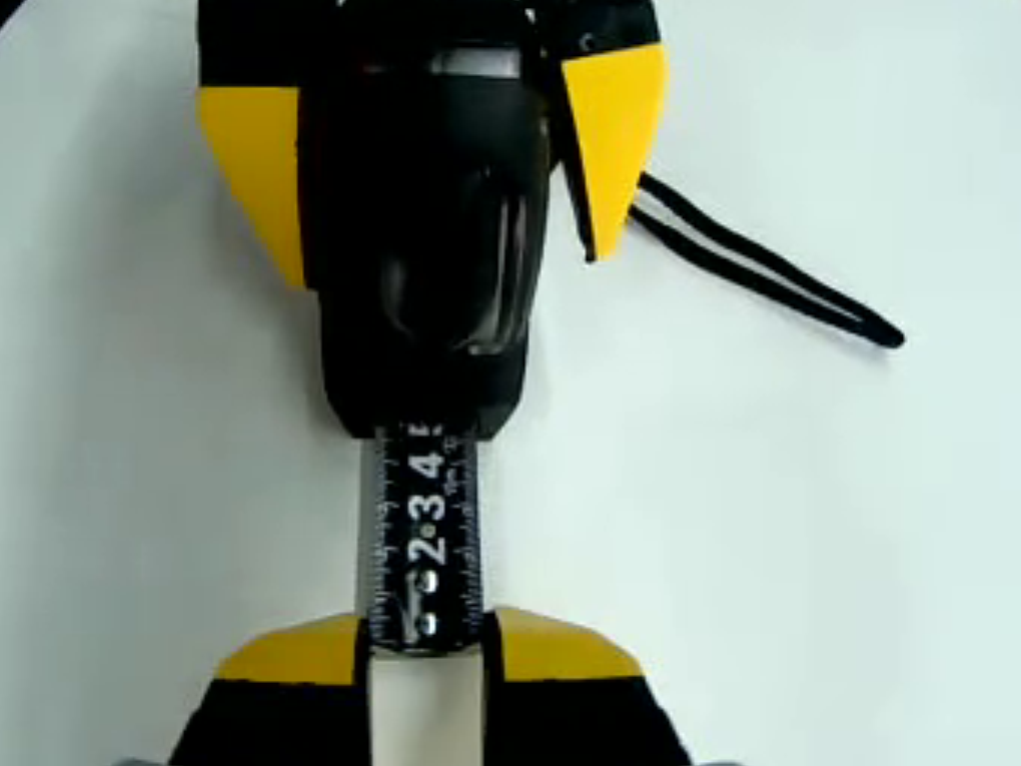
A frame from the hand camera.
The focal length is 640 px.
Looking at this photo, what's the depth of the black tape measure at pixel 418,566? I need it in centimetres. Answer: ~11.9 cm
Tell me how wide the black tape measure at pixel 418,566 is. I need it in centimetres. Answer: ~2.2 cm
